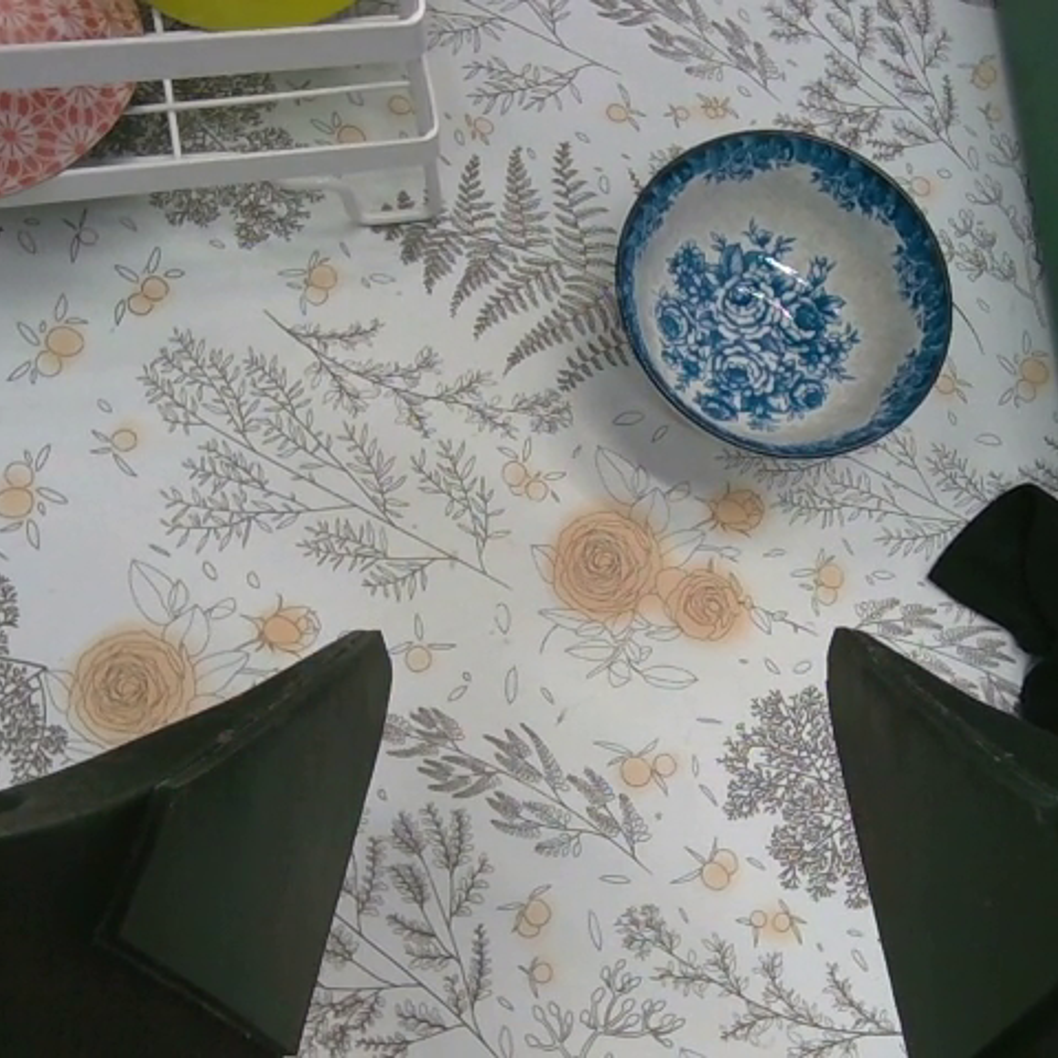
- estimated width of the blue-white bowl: 0.118m
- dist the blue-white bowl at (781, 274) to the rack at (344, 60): 0.176m
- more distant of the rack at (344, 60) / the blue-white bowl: the blue-white bowl
